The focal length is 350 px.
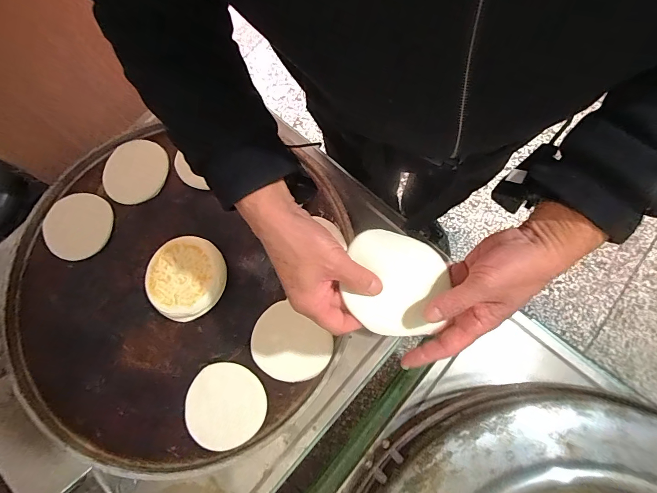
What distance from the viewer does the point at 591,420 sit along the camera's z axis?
43.5cm

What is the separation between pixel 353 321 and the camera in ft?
1.141

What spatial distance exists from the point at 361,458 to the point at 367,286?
341mm

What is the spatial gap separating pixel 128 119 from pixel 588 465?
132.1 cm

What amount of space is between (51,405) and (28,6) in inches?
35.26

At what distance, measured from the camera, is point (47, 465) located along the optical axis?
0.516 meters

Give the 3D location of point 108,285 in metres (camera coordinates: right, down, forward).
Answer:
(-0.361, 0.063, 0.580)

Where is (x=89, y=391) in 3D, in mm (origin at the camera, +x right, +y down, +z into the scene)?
(-353, 214, 523)

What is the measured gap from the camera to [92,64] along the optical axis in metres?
0.964

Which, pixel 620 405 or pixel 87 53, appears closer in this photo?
pixel 620 405

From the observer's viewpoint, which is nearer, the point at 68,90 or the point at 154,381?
the point at 154,381

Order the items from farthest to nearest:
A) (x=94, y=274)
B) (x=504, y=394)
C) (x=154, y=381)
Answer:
(x=94, y=274), (x=154, y=381), (x=504, y=394)

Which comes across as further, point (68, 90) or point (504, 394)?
point (68, 90)

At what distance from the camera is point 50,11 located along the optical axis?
0.868 metres

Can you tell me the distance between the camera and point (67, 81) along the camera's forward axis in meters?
0.905

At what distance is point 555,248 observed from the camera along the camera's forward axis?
301 mm

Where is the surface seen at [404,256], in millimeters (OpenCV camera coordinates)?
(80, 10, 370)

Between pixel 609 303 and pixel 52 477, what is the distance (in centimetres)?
159.6

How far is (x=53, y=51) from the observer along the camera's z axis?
870mm

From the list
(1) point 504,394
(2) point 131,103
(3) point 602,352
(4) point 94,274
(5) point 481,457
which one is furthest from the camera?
(3) point 602,352

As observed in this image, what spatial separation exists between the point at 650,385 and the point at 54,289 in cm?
170.3

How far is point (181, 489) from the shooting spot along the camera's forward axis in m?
0.533

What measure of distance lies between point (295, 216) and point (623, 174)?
26.8cm
